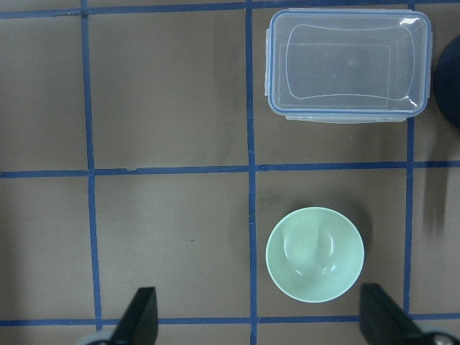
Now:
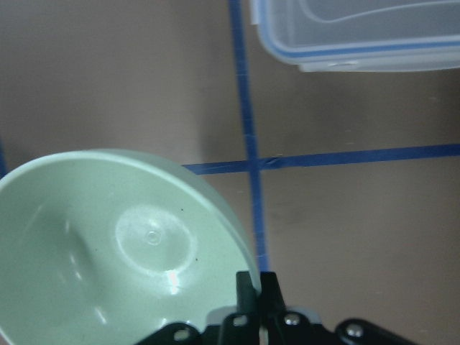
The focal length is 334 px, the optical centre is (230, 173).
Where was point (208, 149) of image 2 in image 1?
[226, 157]
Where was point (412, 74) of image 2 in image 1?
[339, 124]
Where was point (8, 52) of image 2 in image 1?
[107, 89]
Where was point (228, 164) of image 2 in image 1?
[237, 167]
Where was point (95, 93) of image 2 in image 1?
[160, 119]
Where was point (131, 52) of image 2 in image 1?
[186, 98]
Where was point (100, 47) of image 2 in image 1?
[168, 93]
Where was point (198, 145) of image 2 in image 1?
[221, 154]
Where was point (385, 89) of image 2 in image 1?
[325, 131]
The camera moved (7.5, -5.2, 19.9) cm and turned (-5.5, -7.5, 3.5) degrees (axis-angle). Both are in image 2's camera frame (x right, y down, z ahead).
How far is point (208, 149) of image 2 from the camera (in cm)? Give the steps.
Same point in image 1: (226, 157)
Lens distortion: small
Corrected for the turn = (226, 157) rotated by (5.5, 7.5, -3.5) degrees = (268, 123)
Parallax in x = 268 - 208 = 60 px
Pixels from centre = 268 - 230 = 38 px
Depth = (focal length * move right - pixels from centre * move ahead) / parallax = (334 * 7.5 - 38 * 19.9) / 60 = (2505 - 756.2) / 60 = 1748.8 / 60 = 29.1 cm
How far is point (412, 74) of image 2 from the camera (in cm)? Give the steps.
Same point in image 1: (339, 124)
Lens distortion: small
Corrected for the turn = (339, 124) rotated by (5.5, 7.5, -3.5) degrees = (388, 79)
Parallax in x = 388 - 412 = -24 px
Pixels from centre = 388 - 230 = 158 px
Depth = (focal length * move right - pixels from centre * move ahead) / parallax = (334 * 7.5 - 158 * 19.9) / (-24) = (2505 - 3144.2) / (-24) = -639.2 / (-24) = 26.6 cm
